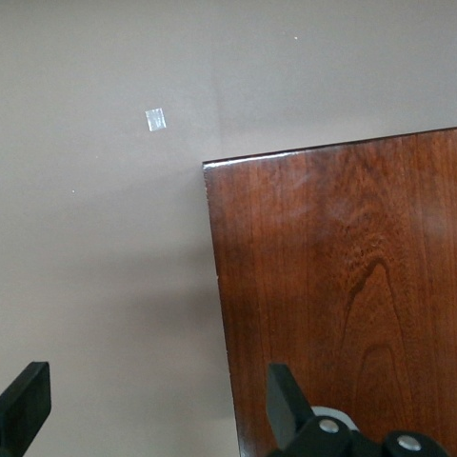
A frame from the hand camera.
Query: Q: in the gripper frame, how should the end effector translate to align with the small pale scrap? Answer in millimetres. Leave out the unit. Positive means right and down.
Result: [-30, -196]
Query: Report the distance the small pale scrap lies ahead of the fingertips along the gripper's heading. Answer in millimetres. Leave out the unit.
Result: 396
